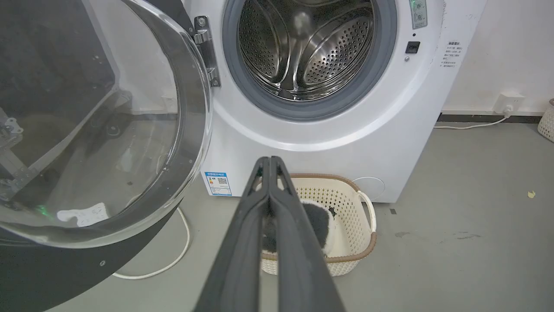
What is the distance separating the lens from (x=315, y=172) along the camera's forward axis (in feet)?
1.948

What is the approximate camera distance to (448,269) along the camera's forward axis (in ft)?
1.699

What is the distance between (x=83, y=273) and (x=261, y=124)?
420 mm

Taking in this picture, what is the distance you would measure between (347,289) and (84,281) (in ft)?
1.700

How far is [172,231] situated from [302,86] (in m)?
0.573

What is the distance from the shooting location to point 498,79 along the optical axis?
873mm

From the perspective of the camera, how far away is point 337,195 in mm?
598

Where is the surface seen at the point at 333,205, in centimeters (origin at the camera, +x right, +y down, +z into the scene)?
(17.1, 15.9, 61.3)

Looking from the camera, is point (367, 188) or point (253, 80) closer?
point (253, 80)

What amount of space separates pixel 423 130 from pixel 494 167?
1.967 feet

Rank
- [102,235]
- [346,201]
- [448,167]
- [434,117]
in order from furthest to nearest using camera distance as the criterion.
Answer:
[448,167] → [346,201] → [434,117] → [102,235]

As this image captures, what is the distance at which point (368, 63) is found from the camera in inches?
16.90

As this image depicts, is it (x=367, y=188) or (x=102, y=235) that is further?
(x=367, y=188)

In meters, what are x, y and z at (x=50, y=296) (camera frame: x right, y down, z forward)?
(-0.281, 0.183, 0.245)

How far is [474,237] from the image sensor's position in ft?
1.893

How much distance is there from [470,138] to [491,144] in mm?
82

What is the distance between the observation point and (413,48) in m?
0.395

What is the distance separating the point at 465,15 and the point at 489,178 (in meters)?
0.695

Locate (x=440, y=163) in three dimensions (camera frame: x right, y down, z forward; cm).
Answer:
(65.4, 4.9, 81.3)

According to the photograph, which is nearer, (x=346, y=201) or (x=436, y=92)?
(x=436, y=92)

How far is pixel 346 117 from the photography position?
50.0 cm

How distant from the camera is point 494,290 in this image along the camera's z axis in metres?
0.471

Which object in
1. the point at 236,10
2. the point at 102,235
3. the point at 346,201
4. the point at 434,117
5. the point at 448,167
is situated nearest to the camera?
the point at 102,235
